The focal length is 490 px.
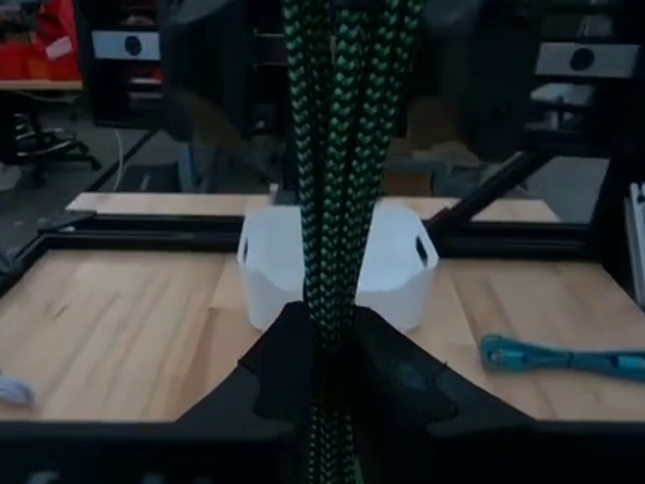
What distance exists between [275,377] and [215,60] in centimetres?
7.5

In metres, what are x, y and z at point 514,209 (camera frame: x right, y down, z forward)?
(0.290, -0.049, 0.756)

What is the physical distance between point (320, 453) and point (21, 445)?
7.2 centimetres

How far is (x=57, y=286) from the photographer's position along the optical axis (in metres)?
0.56

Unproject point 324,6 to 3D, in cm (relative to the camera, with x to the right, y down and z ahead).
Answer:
(0.0, -4.0, 8.3)

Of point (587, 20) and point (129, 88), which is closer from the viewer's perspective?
point (587, 20)

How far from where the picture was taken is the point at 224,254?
0.63m

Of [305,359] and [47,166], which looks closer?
[305,359]

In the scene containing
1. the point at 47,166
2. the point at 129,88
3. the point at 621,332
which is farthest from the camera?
the point at 47,166

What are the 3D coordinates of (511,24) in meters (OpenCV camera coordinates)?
(0.050, -0.058, 0.132)

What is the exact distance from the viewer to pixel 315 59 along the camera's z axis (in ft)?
0.28

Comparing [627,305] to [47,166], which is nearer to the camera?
[627,305]

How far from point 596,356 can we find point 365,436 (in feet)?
1.48

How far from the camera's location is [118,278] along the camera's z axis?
57.8 centimetres

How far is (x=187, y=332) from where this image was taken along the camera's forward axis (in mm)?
494

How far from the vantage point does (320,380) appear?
0.10 meters

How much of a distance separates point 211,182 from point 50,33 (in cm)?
102.6

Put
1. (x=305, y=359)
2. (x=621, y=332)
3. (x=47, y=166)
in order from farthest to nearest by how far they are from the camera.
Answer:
(x=47, y=166)
(x=621, y=332)
(x=305, y=359)

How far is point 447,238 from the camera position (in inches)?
25.54

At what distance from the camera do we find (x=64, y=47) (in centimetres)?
185.7

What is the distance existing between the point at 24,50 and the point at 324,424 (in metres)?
2.32

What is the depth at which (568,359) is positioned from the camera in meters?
0.46

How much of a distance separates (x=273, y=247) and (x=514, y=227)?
0.34m
